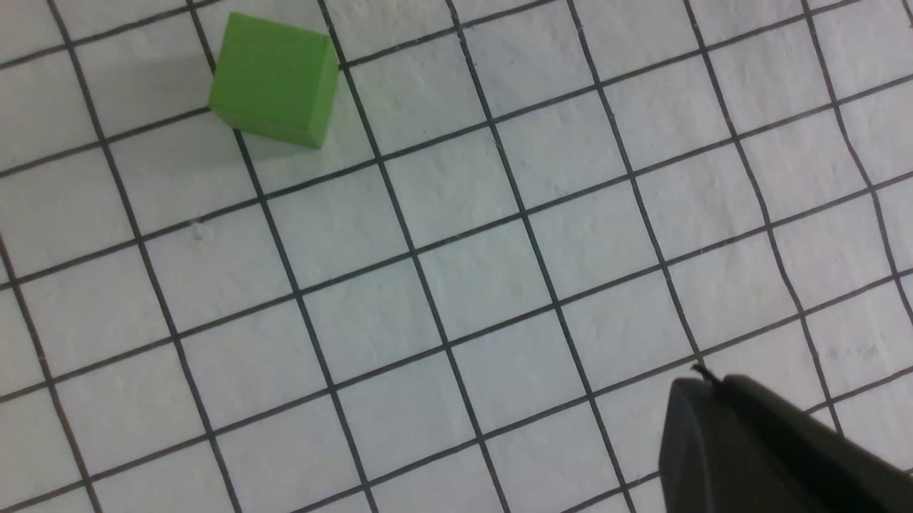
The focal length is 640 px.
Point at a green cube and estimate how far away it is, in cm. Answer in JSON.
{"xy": [277, 70], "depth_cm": 22.1}
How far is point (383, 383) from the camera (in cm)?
25.3
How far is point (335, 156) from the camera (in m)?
0.26
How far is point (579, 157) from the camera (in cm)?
27.0
